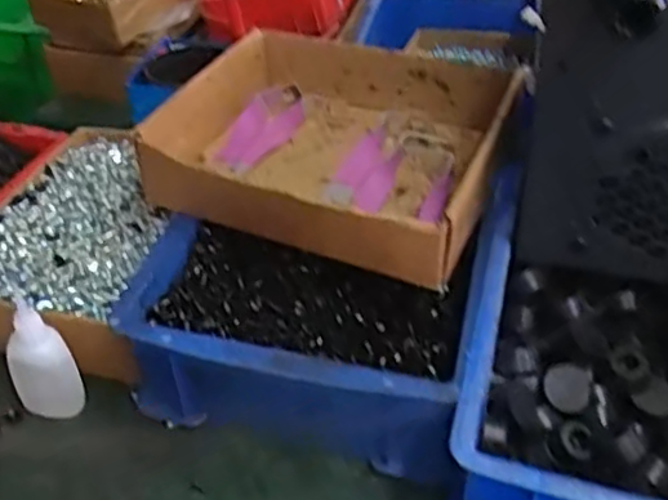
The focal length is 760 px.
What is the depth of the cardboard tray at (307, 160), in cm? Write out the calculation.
Edge pixels: (152, 111), (483, 212)
Real size ≈ 24.1 cm
Size in the image = √((483 − 152)² + (212 − 111)²) = 346 px
Depth = focal length × real size / size in the image = 760 × 24.1 / 346 = 52.9 cm
